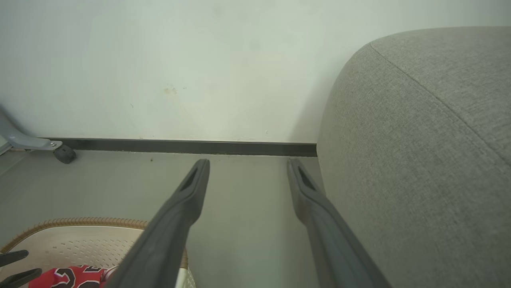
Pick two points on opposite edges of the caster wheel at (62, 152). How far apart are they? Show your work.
Real size ≈ 5.6 cm
Edges: (58, 148), (72, 161)
Size in the image = √((72 − 58)² + (161 − 148)²) = 19 px
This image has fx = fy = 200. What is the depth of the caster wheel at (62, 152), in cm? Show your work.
Distance = focal length × real size / size in the image = 200 × 5.6 / 19 = 58.9 cm
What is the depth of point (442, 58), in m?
0.17
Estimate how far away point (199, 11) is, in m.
0.35
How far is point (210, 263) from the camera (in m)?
0.38
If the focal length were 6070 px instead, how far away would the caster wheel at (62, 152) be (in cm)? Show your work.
Distance = focal length × real size / size in the image = 6070 × 5.6 / 19 = 1789.1 cm
